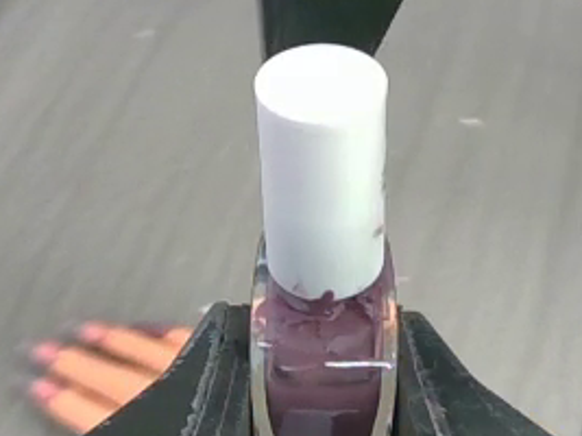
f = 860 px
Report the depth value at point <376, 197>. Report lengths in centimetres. I'd estimate 10.8 cm.
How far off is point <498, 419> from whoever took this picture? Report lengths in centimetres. Roughly 9.3 cm from the viewpoint.
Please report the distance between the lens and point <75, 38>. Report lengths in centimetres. Point <75, 38> sits about 48.5 cm away.
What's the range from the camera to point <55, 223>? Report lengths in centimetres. Close to 42.8 cm.
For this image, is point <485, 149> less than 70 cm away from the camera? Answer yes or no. Yes
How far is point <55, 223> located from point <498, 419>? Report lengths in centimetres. ~36.3 cm
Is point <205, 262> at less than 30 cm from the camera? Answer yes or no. No
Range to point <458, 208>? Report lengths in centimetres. I'd say 45.5 cm.
